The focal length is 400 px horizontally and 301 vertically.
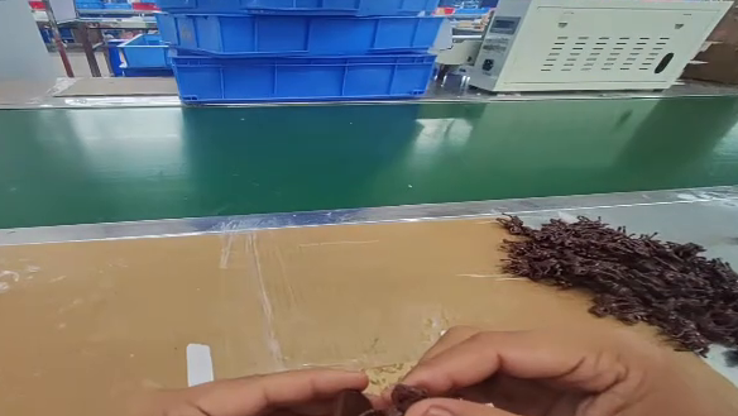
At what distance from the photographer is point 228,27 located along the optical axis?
0.761m

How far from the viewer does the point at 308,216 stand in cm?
43.4

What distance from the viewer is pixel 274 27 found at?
810 millimetres

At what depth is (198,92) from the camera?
859 millimetres

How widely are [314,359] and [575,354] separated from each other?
6.66 inches

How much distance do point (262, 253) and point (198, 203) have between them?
0.829 meters

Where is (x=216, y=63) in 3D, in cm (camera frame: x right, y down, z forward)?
(-32.4, -39.7, 83.2)

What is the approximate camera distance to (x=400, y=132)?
3.743 ft

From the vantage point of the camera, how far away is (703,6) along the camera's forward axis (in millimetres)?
1251

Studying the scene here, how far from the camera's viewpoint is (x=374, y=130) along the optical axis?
41.76 inches

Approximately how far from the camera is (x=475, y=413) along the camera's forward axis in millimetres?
118

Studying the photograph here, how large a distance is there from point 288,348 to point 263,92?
0.831m

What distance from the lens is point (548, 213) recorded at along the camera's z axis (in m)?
0.522

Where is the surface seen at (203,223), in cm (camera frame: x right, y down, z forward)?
(-17.4, 2.0, 39.0)

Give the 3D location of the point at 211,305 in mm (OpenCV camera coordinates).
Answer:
(-122, 100, 279)
